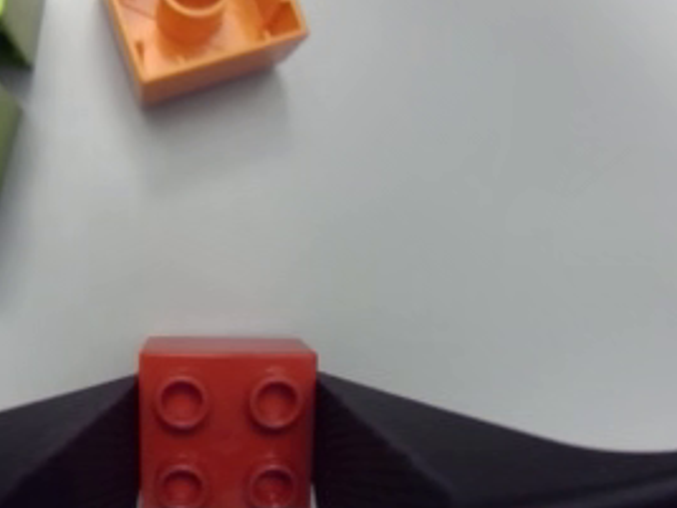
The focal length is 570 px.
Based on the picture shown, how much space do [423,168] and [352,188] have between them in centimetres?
1.8

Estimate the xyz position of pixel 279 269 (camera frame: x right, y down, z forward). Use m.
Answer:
(-0.012, 0.003, 0.119)

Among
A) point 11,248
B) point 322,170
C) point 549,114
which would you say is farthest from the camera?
point 549,114

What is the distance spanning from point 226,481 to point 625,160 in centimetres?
13.6

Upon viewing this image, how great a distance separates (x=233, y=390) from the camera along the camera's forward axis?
9.5 cm

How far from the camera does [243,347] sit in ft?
0.34

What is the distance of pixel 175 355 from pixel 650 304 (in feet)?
0.46

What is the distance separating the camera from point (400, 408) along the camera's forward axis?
0.265ft

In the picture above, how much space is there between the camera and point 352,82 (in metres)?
0.12

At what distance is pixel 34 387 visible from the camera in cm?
10.2

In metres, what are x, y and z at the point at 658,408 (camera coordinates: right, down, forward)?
(0.107, 0.050, 0.162)

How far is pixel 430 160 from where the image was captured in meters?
0.13

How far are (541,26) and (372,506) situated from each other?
12.9cm

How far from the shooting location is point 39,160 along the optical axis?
0.10 metres

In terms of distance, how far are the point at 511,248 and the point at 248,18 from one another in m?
0.08

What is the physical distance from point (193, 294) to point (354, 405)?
4.7 centimetres

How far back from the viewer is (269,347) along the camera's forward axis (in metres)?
0.10

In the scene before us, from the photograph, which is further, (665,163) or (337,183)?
(665,163)

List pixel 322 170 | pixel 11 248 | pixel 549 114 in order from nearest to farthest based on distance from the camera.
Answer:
pixel 11 248
pixel 322 170
pixel 549 114

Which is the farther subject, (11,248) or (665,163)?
(665,163)

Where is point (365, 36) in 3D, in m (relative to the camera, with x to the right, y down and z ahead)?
(0.007, -0.049, 0.123)

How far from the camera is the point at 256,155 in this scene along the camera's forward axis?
0.12 metres

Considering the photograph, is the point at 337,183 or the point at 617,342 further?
the point at 617,342
